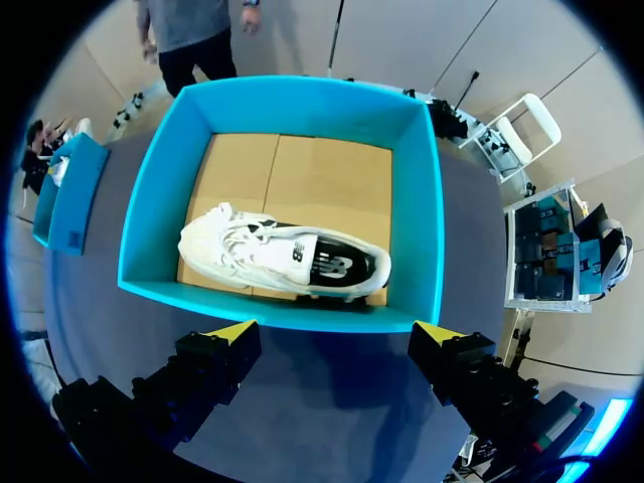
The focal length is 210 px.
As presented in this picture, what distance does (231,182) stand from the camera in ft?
1.04

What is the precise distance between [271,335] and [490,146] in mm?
2221

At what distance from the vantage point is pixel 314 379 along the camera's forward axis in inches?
11.62

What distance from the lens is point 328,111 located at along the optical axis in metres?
0.28

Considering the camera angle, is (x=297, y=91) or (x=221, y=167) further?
(x=221, y=167)

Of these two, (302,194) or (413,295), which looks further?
(302,194)

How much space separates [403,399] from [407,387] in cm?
2.8

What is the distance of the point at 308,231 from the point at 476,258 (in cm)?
35.0

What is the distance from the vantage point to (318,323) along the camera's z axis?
17.7cm

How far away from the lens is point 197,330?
0.917ft

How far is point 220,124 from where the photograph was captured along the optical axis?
296mm

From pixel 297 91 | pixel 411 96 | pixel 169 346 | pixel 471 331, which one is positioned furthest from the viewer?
pixel 411 96

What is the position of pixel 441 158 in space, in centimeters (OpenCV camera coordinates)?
(22.4, -18.9, 38.4)

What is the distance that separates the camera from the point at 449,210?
37.0cm

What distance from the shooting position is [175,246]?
0.28 meters

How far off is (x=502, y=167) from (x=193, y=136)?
2.24m

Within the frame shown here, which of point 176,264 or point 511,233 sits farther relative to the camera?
point 511,233

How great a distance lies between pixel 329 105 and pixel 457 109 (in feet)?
5.92

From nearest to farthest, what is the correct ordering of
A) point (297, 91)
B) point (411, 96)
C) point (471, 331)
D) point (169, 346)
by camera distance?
point (297, 91) < point (169, 346) < point (471, 331) < point (411, 96)

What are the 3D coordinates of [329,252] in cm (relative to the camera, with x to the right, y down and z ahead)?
(-0.9, 0.6, 27.5)

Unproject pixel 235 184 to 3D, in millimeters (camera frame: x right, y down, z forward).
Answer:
(-169, -106, 318)

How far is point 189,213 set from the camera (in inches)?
11.83

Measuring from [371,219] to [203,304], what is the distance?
0.891 ft
